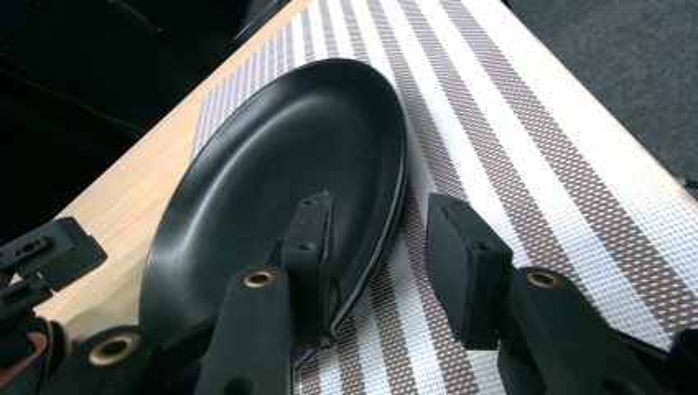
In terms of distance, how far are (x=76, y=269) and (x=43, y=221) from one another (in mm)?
1596

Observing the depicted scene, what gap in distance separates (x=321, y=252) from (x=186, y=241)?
8.70 inches

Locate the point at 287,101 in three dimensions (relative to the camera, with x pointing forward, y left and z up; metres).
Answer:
(0.271, 0.046, 0.073)

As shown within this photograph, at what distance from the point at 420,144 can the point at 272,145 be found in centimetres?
12.2

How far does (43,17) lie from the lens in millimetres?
1332

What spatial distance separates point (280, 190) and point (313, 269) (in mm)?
168

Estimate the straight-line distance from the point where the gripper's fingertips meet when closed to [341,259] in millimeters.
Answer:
70

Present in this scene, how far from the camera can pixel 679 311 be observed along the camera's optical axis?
0.101 meters

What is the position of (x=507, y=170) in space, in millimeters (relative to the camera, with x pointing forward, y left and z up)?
(153, -68, 12)

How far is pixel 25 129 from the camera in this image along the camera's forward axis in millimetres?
1352

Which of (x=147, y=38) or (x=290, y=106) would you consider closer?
(x=290, y=106)

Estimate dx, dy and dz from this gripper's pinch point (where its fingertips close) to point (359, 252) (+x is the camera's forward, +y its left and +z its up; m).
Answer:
(0.055, 0.004, -0.019)

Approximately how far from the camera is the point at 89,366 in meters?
0.054

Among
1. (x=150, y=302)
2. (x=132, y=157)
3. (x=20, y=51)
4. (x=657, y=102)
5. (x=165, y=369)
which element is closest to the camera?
(x=165, y=369)

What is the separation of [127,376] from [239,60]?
0.429m

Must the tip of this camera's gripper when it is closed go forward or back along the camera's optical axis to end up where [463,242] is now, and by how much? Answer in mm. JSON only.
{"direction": "back", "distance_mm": 36}

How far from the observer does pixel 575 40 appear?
88.9cm

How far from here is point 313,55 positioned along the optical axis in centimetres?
31.1

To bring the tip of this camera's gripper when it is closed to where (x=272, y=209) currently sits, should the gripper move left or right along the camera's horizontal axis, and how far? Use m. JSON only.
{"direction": "left", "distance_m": 0.058}

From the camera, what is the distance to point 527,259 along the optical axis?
13.2 centimetres

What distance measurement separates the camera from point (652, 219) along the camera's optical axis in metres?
0.115

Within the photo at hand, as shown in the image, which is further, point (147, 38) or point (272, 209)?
point (147, 38)

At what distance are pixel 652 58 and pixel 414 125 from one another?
86.8cm

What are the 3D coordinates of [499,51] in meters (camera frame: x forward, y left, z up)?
(0.187, -0.079, 0.076)

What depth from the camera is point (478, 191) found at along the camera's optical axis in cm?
15.7

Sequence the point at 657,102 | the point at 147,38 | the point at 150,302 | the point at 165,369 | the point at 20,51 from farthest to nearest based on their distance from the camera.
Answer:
the point at 147,38, the point at 20,51, the point at 657,102, the point at 150,302, the point at 165,369

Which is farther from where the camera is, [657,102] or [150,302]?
[657,102]
